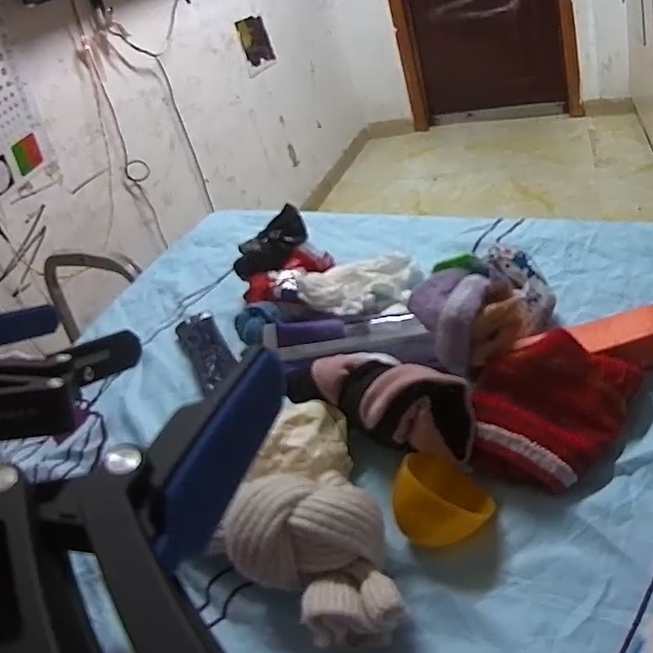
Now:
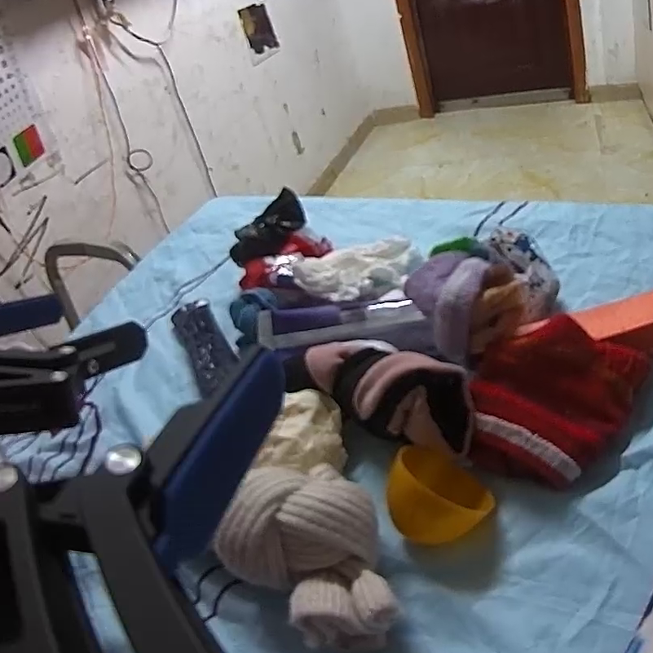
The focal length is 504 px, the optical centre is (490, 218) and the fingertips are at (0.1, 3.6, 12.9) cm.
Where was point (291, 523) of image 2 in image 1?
[302, 527]
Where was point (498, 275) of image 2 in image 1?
[498, 291]
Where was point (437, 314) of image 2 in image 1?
[439, 328]
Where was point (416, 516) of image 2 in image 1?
[420, 520]
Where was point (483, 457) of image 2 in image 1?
[483, 464]
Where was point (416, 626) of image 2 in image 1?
[421, 625]
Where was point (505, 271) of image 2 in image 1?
[504, 287]
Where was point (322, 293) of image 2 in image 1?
[326, 307]
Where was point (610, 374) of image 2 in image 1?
[604, 385]
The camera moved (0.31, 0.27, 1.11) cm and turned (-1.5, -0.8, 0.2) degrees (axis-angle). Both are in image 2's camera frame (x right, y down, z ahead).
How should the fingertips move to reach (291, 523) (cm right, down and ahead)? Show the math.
Match in image 1: (302, 527)
Lens distortion: too large to triangulate
Estimated depth ≈ 13.4 cm
Right of the camera ≈ -6.6 cm
Down from the camera ≈ 10.1 cm
From the fingertips = (right, down, depth) - fingertips = (-6.6, 10.1, 13.4) - (0.1, 3.6, 12.9) = (-6.7, 6.5, 0.5) cm
Between the fingers? no
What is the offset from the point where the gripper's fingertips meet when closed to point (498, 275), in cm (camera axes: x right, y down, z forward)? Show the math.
Match in image 1: (498, 291)
Lens distortion: small
Without the rotation = (498, 291) rotated by (1.5, 0.8, -0.2) degrees = (505, 278)
Disparity in x = 505 - 498 = 7 px, too small to triangulate
Estimated depth ≈ 21.4 cm
Right of the camera = (x - centre x) · depth / focal length = (498 - 490) · 21.4 / 504 = 0.3 cm
Down from the camera = (y - centre y) · depth / focal length = (275 - 218) · 21.4 / 504 = 2.4 cm
From the fingertips = (right, down, depth) - fingertips = (0.3, 2.4, 21.4) - (0.1, 3.6, 12.9) = (0.2, -1.2, 8.5) cm
Between the fingers? no
